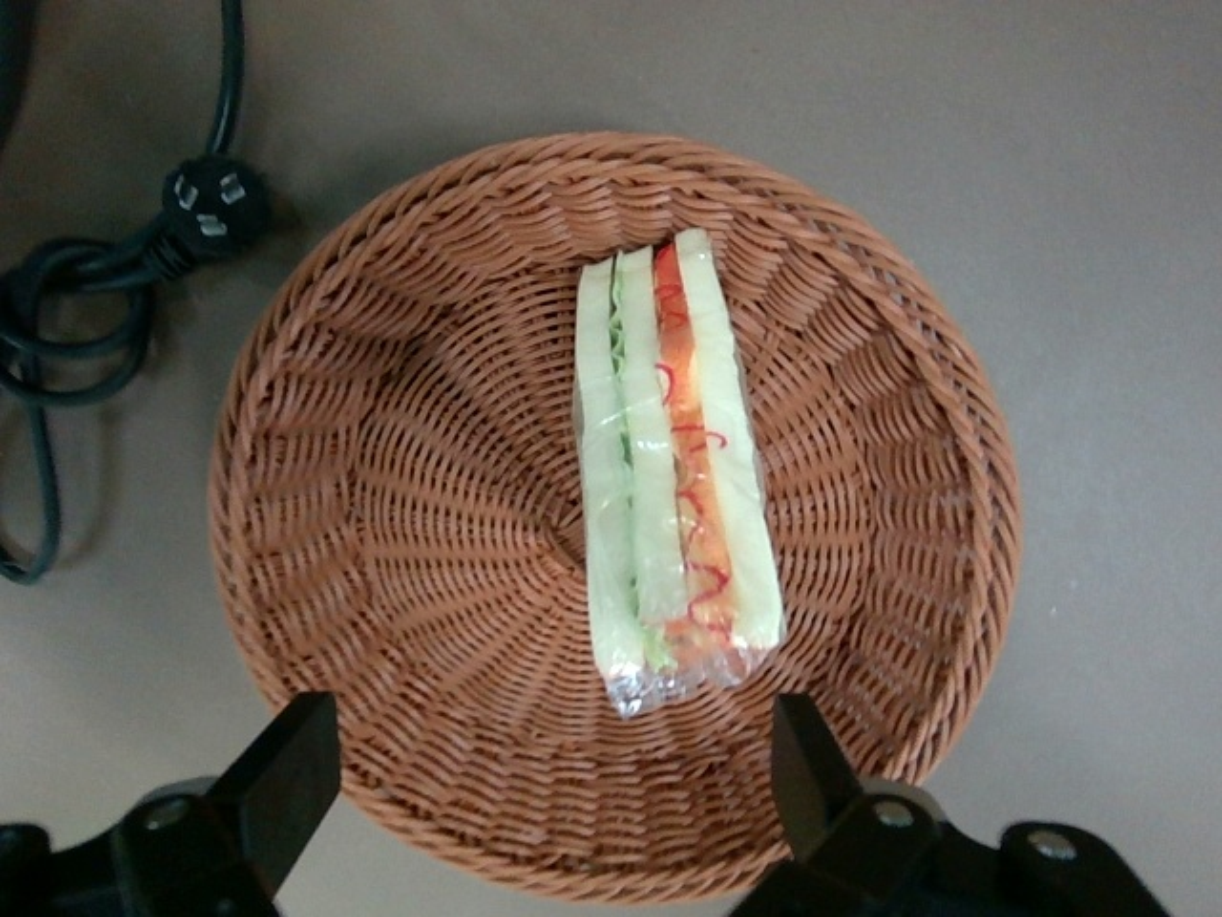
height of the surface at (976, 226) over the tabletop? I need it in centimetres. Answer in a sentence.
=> Relative to the tabletop, the height of the surface at (976, 226) is 0.0 centimeters.
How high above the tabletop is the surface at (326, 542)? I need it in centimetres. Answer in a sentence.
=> Relative to the tabletop, the height of the surface at (326, 542) is 2.0 centimeters.
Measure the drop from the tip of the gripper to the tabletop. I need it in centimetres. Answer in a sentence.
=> To bring its tips level with the tabletop, the hand must descend 16.0 centimeters.
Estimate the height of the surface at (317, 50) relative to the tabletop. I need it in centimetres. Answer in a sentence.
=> Measured up from the tabletop, the surface at (317, 50) is at 0.0 centimeters.
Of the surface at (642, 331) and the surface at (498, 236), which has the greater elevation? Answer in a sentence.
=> Of the surface at (642, 331) and the surface at (498, 236), the surface at (642, 331) is higher.
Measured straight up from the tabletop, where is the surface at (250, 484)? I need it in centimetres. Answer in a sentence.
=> Relative to the tabletop, the height of the surface at (250, 484) is 4.9 centimeters.
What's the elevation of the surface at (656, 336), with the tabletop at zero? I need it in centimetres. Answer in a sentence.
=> Relative to the tabletop, the height of the surface at (656, 336) is 6.5 centimeters.
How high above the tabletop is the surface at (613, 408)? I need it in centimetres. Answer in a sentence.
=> The surface at (613, 408) is 8.0 centimeters above the tabletop.
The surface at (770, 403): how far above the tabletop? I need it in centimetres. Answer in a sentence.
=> The surface at (770, 403) is 1.9 centimeters above the tabletop.
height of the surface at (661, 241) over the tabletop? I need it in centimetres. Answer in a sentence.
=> Measured up from the tabletop, the surface at (661, 241) is at 2.8 centimeters.
